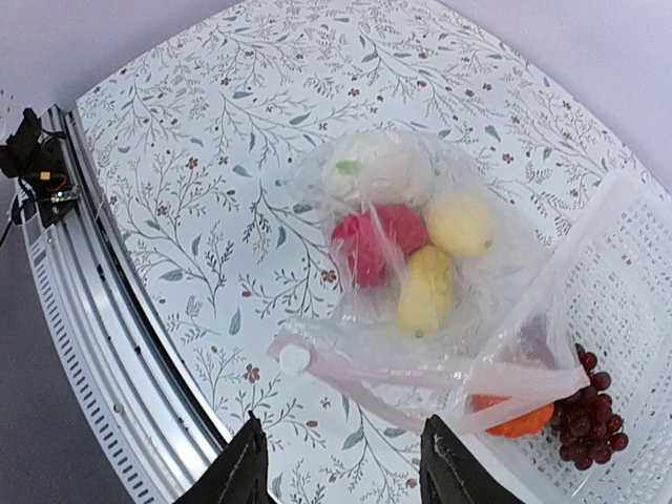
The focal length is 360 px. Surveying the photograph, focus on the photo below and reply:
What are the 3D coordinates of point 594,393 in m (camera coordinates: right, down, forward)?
(0.248, 0.138, 0.264)

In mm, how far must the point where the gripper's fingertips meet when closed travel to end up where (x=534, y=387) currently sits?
191

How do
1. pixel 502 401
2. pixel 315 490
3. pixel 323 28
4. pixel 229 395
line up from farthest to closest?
pixel 323 28 > pixel 229 395 > pixel 315 490 > pixel 502 401

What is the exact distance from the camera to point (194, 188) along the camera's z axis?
43.2 centimetres

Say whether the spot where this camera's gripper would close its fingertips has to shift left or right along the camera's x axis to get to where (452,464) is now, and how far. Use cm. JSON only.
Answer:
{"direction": "right", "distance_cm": 2.4}

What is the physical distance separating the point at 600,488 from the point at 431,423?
0.372 metres

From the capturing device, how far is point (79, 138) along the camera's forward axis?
0.495 meters

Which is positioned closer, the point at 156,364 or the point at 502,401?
the point at 502,401

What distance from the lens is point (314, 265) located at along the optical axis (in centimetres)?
38.8

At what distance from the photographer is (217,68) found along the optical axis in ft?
1.718

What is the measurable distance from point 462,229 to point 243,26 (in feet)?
1.839

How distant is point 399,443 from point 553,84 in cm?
59.7

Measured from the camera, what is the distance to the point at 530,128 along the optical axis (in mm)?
455

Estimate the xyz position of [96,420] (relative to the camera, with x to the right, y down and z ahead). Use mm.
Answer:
(-284, 201, 322)

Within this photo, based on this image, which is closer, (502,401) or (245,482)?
(245,482)

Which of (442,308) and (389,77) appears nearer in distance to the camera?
(442,308)

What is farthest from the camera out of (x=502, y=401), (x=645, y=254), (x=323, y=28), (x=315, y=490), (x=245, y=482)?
(x=323, y=28)

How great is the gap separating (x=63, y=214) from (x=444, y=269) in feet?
1.720

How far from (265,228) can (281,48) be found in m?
0.340

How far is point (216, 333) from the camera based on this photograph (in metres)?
0.362

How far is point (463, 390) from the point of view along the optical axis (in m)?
0.225

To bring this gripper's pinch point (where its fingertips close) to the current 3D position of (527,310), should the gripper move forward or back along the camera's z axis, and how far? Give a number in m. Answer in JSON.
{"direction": "forward", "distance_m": 0.163}

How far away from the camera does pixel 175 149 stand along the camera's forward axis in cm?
46.0

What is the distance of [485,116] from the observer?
46.4 centimetres

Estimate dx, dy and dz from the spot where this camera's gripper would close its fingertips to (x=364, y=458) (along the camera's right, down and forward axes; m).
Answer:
(0.026, 0.152, 0.217)

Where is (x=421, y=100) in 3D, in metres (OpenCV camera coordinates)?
(0.121, -0.216, 0.476)

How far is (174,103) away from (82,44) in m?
0.285
